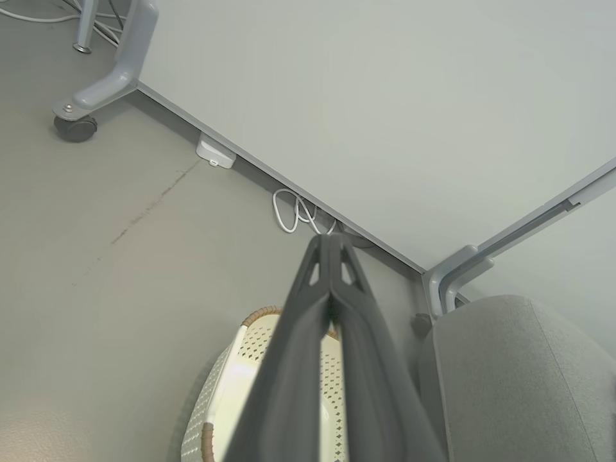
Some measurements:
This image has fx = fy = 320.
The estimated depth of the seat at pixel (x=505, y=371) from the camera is 51.6 centimetres.
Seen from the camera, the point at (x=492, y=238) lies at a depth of 82.5 centimetres.
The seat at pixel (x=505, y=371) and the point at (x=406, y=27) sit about 64.9 centimetres from each other.
